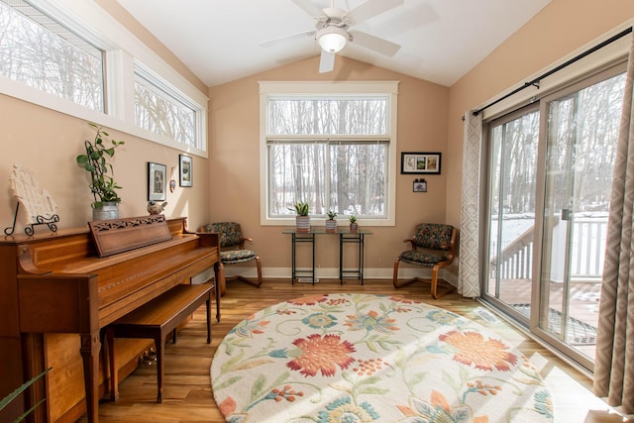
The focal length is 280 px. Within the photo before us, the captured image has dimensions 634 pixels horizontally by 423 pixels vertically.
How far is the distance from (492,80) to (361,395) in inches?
134

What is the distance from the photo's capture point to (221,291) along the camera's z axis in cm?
365

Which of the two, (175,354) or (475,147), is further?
(475,147)

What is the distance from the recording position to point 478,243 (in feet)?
11.3

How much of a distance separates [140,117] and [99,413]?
2.44m

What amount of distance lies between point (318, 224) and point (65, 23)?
10.9 ft

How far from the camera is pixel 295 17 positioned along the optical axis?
300 centimetres

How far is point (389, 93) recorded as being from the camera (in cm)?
420

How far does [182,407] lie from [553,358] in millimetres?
2712

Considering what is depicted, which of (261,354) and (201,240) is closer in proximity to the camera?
(261,354)

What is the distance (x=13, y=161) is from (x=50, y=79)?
0.70 m

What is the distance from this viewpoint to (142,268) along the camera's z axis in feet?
6.15

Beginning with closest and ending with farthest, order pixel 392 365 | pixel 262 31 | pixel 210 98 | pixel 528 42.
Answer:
pixel 392 365
pixel 528 42
pixel 262 31
pixel 210 98

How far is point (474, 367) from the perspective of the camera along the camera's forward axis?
6.79 feet

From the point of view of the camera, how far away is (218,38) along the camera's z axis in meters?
3.12

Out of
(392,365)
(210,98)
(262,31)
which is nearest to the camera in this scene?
(392,365)

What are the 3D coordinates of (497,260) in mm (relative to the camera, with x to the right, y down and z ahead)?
(2112, 567, 3309)

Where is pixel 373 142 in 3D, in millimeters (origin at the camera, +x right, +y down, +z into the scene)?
(858, -1045, 4266)

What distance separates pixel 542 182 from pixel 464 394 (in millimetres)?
1886

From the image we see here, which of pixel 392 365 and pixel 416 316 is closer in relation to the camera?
pixel 392 365

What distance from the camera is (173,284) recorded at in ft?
6.57

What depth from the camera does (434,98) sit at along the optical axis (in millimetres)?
4223

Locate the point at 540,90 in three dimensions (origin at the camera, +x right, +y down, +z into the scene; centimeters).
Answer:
(195, -105, 247)
